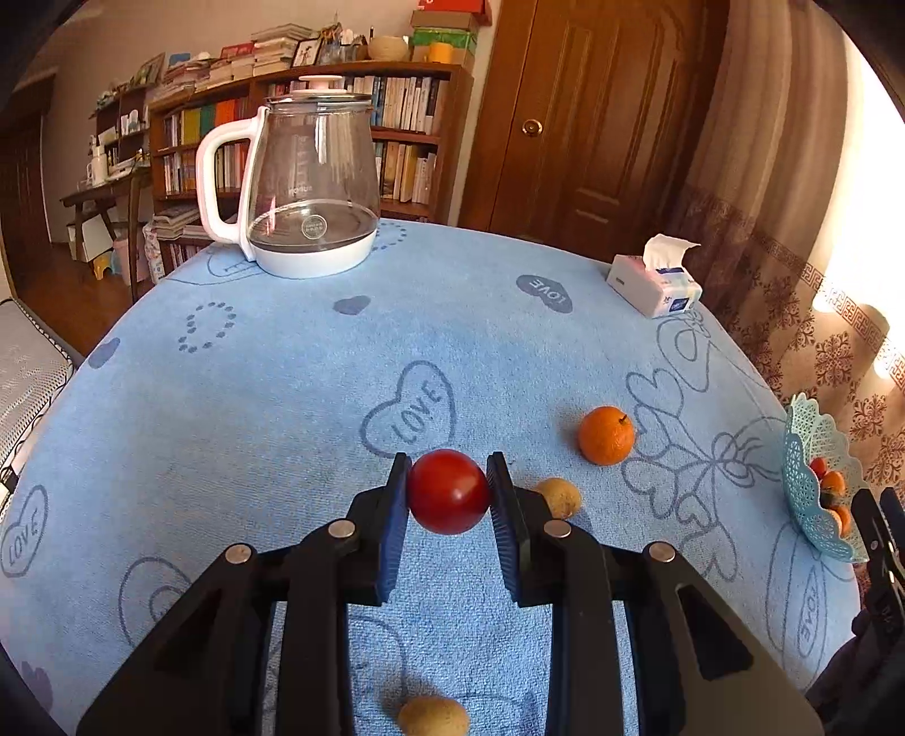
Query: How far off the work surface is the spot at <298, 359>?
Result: 0 mm
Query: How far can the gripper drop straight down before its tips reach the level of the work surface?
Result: 58 mm
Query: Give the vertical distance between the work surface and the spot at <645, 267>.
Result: 49 mm
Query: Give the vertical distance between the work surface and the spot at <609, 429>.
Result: 26 mm
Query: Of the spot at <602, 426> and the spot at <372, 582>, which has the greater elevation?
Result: the spot at <372, 582>
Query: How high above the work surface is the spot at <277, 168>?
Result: 107 mm
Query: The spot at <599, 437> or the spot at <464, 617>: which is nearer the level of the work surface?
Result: the spot at <464, 617>
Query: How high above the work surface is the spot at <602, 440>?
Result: 20 mm
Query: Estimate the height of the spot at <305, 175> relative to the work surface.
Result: 98 mm
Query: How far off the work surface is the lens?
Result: 172 mm
